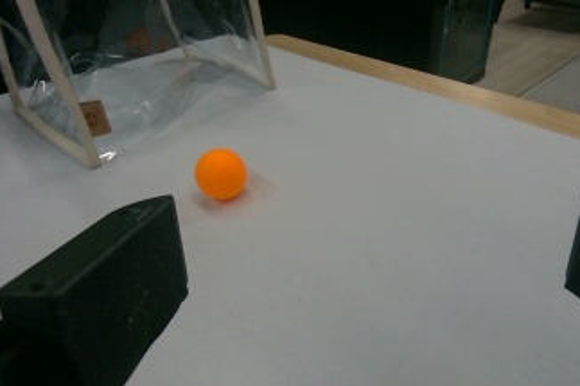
Side to side, the width of the ball is about four centimetres.
